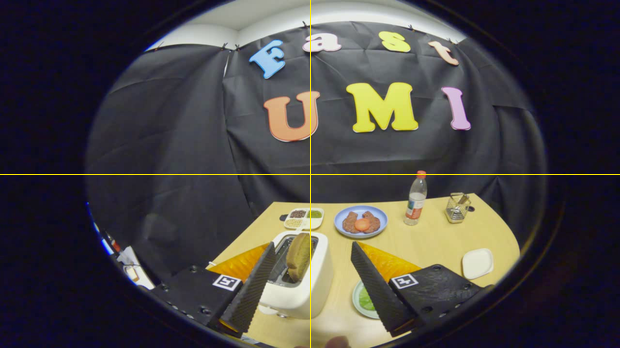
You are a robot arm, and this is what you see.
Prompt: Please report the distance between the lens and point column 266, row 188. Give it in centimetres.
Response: 97.1 cm

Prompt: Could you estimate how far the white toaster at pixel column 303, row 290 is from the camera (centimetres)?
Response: 17.6 cm

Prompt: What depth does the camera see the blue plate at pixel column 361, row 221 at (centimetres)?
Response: 55.8 cm

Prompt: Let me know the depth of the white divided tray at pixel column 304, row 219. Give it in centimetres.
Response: 64.6 cm

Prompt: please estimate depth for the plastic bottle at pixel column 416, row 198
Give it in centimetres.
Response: 45.9 cm

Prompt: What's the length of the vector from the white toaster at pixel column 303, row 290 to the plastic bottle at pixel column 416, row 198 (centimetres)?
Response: 48.1 cm

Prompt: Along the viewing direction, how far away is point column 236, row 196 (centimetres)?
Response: 90.3 cm

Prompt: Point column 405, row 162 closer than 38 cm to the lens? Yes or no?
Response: no

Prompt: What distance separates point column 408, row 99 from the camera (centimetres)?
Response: 62.3 cm

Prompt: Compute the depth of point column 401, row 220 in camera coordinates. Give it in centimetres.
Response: 55.0 cm

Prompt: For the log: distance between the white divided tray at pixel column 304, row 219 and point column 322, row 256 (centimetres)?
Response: 39.5 cm

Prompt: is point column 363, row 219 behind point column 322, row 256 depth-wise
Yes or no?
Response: yes

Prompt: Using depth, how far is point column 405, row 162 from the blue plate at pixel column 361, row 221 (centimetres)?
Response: 46.6 cm

